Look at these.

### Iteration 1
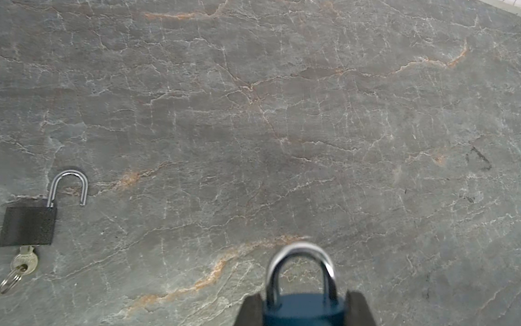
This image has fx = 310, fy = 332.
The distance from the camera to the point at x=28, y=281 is 27.6cm.
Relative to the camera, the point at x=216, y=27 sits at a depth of 36.4cm.
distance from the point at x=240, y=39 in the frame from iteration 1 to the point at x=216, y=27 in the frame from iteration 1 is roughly 3.0cm
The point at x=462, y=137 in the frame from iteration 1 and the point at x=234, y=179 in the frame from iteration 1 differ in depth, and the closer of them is the point at x=234, y=179 in the frame from iteration 1.

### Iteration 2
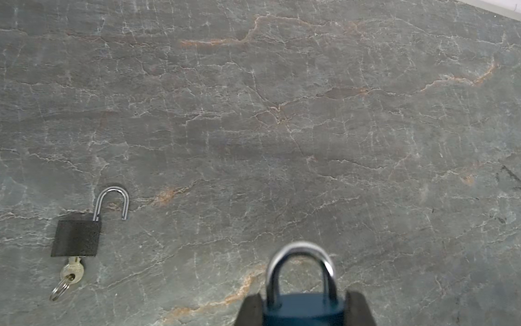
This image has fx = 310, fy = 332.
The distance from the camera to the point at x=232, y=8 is 39.5cm.
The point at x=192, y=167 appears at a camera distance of 33.6cm.
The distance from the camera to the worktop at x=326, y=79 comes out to 39.4cm.
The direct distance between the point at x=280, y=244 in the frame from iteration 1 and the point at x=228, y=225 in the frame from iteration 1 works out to 5.6cm.
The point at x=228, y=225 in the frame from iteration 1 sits 32.1cm from the camera.
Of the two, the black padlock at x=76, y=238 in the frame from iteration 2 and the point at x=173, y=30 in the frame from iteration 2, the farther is the point at x=173, y=30 in the frame from iteration 2.
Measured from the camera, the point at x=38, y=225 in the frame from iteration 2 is 30.2cm away.
